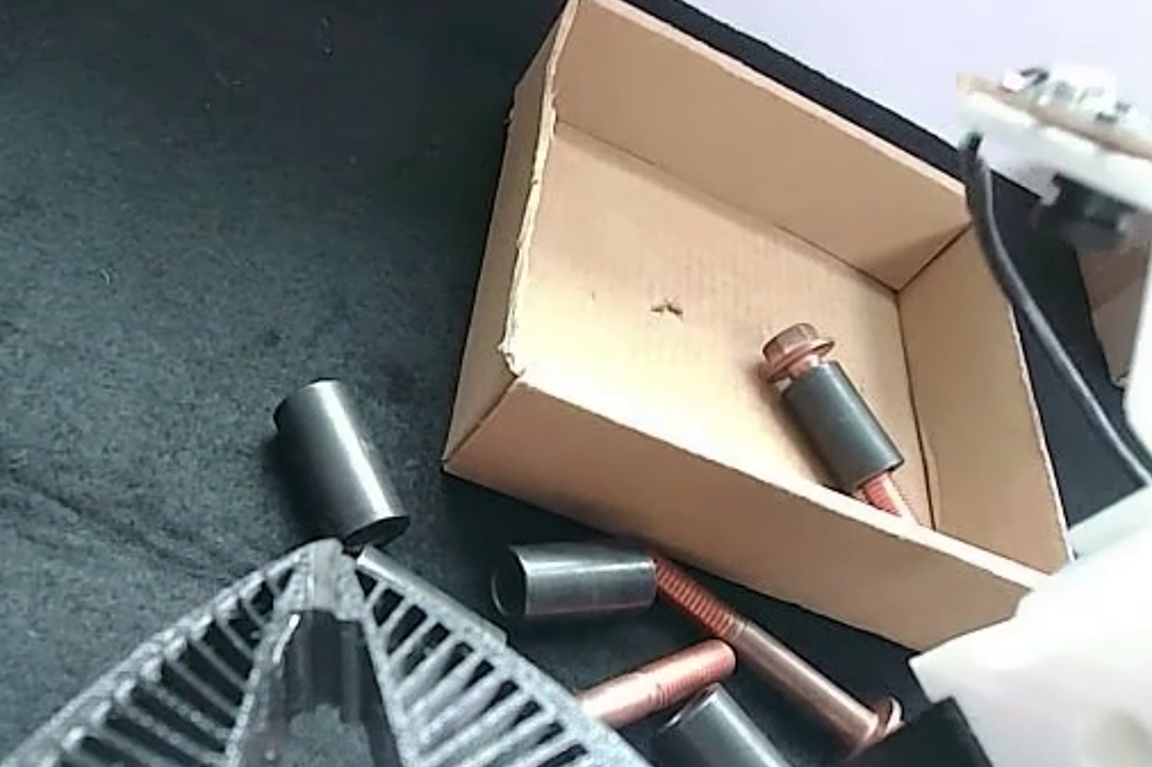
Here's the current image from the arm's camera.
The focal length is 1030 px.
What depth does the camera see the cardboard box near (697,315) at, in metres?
0.294

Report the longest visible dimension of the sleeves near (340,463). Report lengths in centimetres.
3.4

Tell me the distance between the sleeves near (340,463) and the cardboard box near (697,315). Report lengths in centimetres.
13.9

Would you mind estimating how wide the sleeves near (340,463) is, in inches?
0.7

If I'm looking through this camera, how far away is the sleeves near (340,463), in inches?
7.8

